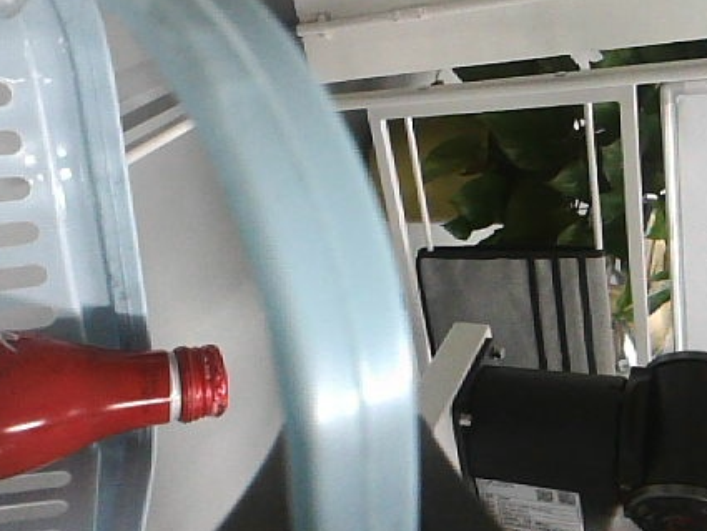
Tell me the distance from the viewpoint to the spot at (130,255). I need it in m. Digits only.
0.310
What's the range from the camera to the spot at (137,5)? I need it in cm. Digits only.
8.5
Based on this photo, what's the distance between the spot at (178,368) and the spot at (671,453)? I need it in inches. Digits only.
10.6
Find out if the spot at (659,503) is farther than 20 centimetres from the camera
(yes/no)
yes
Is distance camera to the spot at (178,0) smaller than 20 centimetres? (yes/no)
yes
